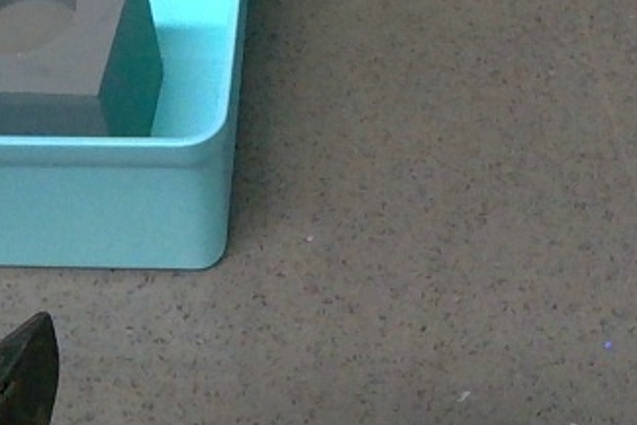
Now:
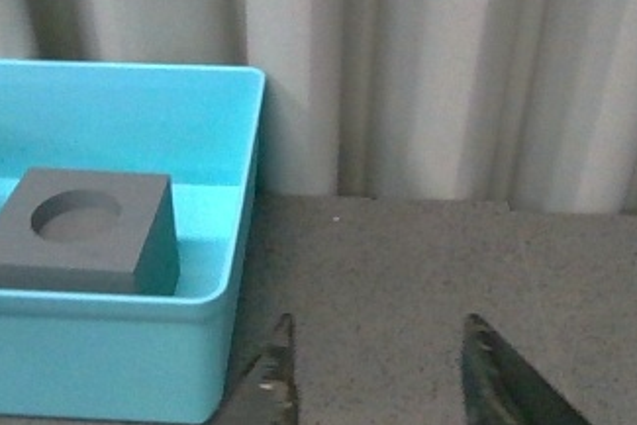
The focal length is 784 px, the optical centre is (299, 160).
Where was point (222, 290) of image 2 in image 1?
[221, 121]
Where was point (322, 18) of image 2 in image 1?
out of view
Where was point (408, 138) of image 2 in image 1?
out of view
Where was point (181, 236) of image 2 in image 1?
[160, 23]
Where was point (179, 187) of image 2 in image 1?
out of view
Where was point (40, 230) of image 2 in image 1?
out of view
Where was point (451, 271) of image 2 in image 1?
[499, 57]
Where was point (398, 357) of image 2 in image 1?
[439, 172]
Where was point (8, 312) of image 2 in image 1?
out of view
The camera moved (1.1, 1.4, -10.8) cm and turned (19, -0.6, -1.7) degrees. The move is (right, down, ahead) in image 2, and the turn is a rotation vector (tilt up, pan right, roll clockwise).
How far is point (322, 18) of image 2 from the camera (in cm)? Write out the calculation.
Same point in image 1: out of view, so can't triangulate
Depth ≈ 52.9 cm
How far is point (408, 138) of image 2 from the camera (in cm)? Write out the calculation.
Same point in image 1: out of view, so can't triangulate
Depth ≈ 59.5 cm
